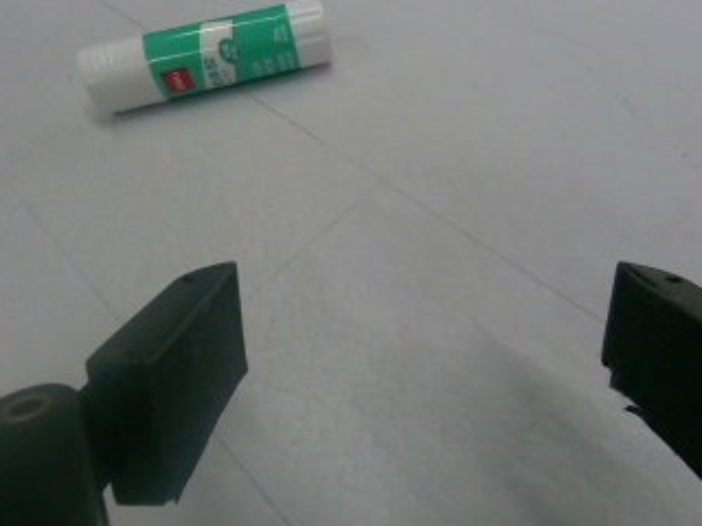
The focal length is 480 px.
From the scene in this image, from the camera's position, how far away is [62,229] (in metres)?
0.175

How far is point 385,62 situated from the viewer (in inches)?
7.99

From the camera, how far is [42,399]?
2.48 inches

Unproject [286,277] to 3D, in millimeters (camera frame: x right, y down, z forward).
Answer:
(-20, 4, 152)

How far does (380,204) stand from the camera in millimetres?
162

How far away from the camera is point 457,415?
0.123m

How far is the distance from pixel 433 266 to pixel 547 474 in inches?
2.55

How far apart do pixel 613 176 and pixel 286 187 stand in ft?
0.371

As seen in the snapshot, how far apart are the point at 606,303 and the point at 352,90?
126 mm

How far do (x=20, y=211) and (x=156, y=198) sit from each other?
0.051 meters

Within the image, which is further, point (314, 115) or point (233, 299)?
point (314, 115)

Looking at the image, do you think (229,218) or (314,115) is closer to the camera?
(229,218)

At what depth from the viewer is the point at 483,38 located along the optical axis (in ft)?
0.669

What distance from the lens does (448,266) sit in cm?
14.6

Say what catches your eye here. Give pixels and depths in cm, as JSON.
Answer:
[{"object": "glue stick", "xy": [205, 55], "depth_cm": 18.8}]

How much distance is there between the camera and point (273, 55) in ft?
0.629

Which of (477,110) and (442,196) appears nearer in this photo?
(442,196)

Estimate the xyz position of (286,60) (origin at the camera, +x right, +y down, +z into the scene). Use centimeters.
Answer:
(-2.6, -8.2, 19.4)
